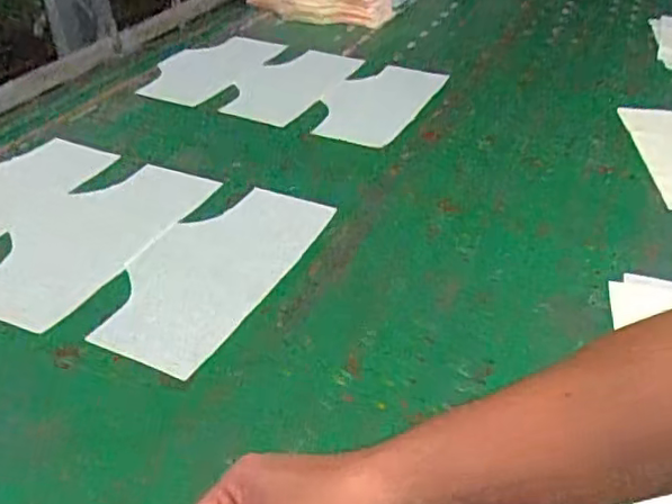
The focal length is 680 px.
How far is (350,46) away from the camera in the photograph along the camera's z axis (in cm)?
146.5

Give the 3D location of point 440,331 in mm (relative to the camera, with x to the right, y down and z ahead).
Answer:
(108, 81, 694)

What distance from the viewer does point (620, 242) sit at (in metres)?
0.832

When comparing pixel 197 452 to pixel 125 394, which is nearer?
pixel 197 452

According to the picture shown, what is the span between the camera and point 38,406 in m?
0.617

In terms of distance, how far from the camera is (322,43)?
1.463m

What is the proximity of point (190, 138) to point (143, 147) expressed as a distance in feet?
0.238

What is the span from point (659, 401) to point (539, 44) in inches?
49.02

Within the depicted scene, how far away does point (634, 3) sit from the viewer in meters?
1.768

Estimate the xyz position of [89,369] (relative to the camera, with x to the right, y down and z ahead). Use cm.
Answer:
(-23.4, 11.2, 66.0)

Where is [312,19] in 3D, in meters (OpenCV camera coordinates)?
(-0.051, -0.513, 1.486)

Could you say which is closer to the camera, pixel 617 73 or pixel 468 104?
pixel 468 104

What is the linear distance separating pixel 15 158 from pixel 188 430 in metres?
0.578

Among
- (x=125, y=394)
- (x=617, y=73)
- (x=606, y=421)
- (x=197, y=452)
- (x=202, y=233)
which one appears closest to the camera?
(x=606, y=421)

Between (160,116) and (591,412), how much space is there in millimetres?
918

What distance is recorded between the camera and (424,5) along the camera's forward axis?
1696 millimetres

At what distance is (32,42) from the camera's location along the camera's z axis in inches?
77.33

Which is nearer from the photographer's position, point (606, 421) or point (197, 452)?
point (606, 421)

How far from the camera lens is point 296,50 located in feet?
4.682

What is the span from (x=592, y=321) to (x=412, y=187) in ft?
1.180

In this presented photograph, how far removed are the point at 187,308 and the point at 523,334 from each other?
13.84 inches

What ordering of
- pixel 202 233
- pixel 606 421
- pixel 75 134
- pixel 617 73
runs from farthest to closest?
pixel 617 73 > pixel 75 134 > pixel 202 233 > pixel 606 421

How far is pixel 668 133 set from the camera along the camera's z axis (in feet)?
3.543
